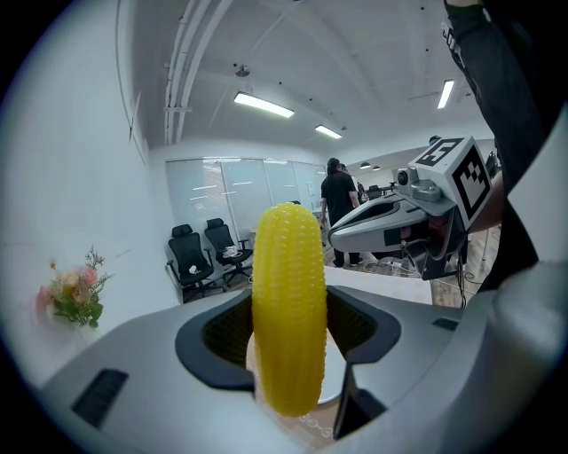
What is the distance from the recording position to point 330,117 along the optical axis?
3.418 meters

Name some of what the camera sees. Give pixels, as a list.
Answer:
- corn cob (288,306)
- plate (329,396)

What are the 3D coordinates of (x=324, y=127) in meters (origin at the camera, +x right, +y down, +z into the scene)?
(1.000, -2.549, 2.945)

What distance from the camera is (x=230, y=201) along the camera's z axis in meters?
2.661

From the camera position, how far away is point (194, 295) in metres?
1.801

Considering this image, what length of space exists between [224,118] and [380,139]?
16.361 ft

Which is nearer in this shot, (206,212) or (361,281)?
(361,281)

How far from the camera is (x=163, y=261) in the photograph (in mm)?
1429

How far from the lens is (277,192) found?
3503mm

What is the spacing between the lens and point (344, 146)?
4.579 meters

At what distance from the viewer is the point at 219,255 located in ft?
7.049

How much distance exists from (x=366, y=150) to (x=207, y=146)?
5103 mm

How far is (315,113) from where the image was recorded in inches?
121.52

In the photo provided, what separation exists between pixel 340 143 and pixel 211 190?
496.3cm

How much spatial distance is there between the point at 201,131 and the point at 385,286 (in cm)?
346.3

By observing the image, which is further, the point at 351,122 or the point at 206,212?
the point at 351,122

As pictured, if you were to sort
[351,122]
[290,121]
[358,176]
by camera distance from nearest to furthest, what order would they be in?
[290,121] → [351,122] → [358,176]

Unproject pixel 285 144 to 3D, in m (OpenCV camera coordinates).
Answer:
(-0.012, -2.516, 3.764)
